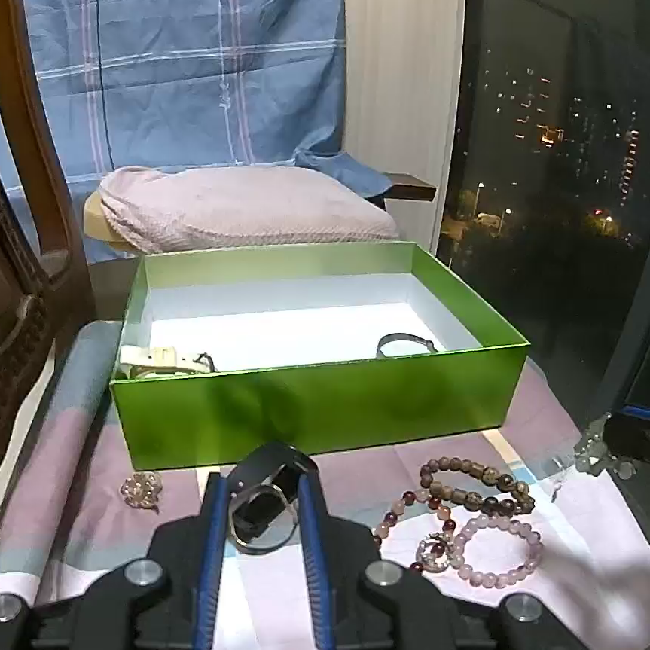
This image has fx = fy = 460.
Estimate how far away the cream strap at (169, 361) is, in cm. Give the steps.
Real span ≈ 6.0 cm
Edges: (119, 361), (212, 361)
Apparent span = 212 - 119 = 93 px
Depth = focal length × real span / apparent span = 460 × 6.0 / 93 = 29.7 cm
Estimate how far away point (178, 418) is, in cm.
26.9
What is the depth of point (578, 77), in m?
0.665
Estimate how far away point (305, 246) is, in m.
0.428
